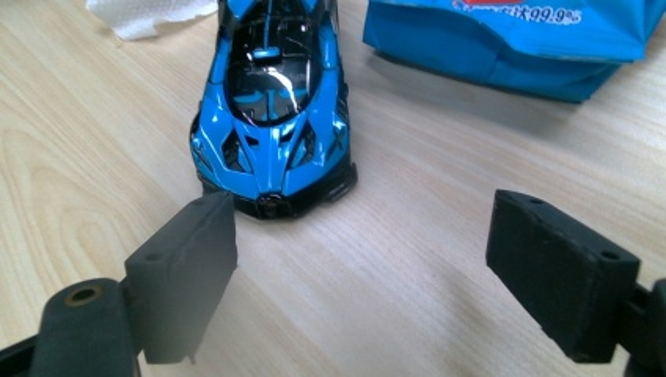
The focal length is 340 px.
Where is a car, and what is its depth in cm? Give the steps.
Location: (272, 101)
Opposite edges: (200, 109), (347, 109)
Span in the image = 347 - 200 = 147 px
Real span ≈ 6.4 cm
Distance from the camera = focal length × real span / span in the image = 340 × 6.4 / 147 = 14.8 cm
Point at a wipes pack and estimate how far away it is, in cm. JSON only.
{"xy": [509, 43], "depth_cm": 13.6}
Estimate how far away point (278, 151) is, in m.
0.14
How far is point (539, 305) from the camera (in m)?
0.07
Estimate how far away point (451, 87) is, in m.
0.18
